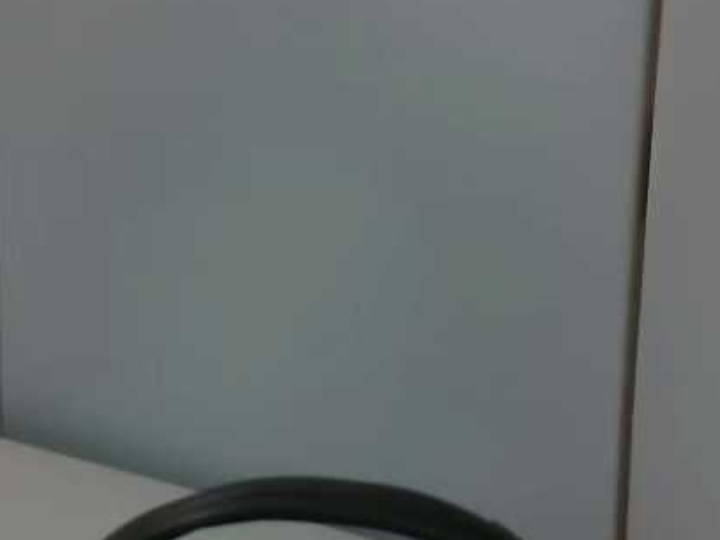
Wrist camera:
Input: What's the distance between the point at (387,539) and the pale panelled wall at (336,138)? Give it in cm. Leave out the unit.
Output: 20
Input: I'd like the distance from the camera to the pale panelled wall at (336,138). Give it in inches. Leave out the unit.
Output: 20
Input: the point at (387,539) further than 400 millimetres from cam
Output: Yes.
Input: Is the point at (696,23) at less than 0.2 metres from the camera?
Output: No.
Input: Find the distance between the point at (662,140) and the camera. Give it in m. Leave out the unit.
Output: 0.43
